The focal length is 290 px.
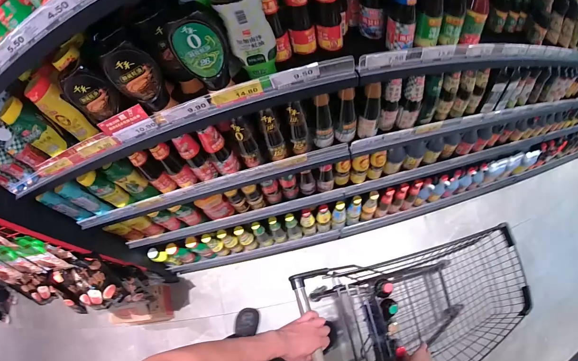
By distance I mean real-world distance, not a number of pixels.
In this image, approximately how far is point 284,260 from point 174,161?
106.5 centimetres

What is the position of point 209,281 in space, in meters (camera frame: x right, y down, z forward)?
(-0.449, 0.582, 1.556)

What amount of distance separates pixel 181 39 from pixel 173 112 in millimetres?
160

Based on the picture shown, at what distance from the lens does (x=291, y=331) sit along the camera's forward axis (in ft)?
1.67

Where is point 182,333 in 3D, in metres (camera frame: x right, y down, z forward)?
(-0.565, 0.854, 1.372)

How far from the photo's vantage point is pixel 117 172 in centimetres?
64.9

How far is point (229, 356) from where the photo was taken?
390mm

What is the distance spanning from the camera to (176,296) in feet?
4.88

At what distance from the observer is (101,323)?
4.906ft

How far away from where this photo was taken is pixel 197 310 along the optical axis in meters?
1.43

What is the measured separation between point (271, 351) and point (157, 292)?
3.710 feet

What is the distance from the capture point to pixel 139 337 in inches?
55.34

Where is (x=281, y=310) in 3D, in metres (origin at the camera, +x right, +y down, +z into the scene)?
(-0.024, 0.678, 1.421)

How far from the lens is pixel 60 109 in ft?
1.34

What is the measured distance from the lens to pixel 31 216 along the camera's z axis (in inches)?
26.55

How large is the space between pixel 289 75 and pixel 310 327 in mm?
487

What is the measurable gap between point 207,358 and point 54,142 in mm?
524

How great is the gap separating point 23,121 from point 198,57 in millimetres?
368
